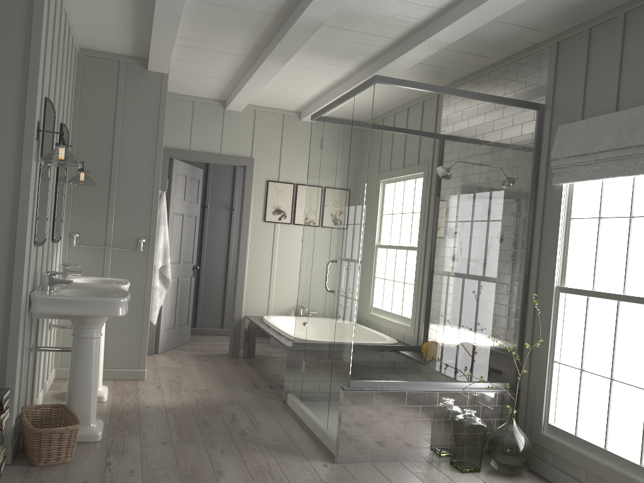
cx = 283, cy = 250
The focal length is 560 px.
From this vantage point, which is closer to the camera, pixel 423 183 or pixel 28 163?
pixel 28 163

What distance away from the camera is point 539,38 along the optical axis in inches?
144

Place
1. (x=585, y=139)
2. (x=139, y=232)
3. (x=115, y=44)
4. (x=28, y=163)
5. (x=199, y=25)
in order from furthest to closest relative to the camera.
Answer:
(x=139, y=232)
(x=115, y=44)
(x=199, y=25)
(x=585, y=139)
(x=28, y=163)

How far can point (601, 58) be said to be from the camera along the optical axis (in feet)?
10.6

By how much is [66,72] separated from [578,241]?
364cm

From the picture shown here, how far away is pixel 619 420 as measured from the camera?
9.69 ft

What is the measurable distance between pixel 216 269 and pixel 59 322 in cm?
290

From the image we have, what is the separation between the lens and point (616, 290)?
3.07 m

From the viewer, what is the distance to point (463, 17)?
3214mm

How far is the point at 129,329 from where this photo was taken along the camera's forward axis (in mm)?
4833

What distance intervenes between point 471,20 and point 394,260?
1474mm

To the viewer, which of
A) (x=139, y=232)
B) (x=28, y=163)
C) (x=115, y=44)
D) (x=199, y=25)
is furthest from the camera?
(x=139, y=232)

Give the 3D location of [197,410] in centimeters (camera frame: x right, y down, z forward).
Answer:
(-64, 120, 416)

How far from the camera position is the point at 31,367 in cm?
350

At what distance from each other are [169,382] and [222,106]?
296 centimetres

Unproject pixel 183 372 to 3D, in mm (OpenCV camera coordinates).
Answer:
(-945, 1158, 5257)

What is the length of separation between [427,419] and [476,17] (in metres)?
2.43

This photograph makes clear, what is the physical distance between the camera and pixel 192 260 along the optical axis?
6.64 metres

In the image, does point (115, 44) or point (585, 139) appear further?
point (115, 44)

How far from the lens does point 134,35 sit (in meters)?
4.23

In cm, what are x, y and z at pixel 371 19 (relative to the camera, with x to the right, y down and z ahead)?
(57, -148, 357)

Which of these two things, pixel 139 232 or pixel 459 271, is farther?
pixel 139 232

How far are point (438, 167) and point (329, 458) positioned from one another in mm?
1936
